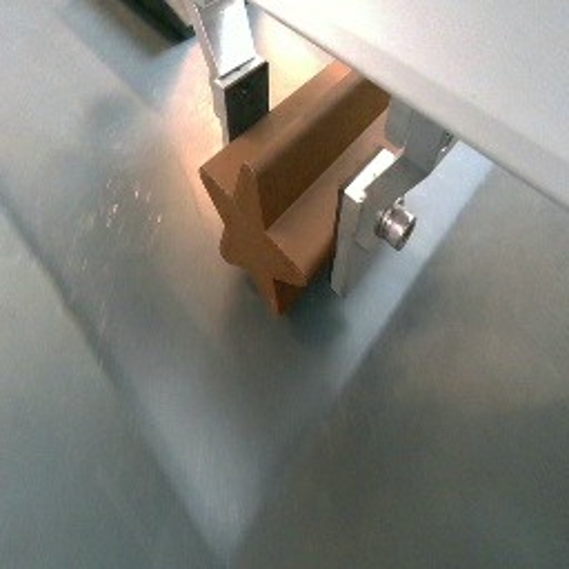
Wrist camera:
**How far back from the lens is the surface at [205, 292]?**
about 15.9 cm

**At what distance from the camera does the surface at [418, 305] appear?**
about 14.1 cm

**What's the depth of the surface at [267, 370] in this frame?**
about 14.4 cm

**Tell me how much more distant the surface at [478, 165] is than the surface at [327, 176].**
about 6.8 cm

**Camera distance of the surface at [198, 403]?**
about 13.7 cm

**Q: distance between the surface at [267, 370] and the surface at [418, 305]?**
about 6.5 cm

**How much distance separates the camera from the surface at [518, 223]?**
about 14.0 cm

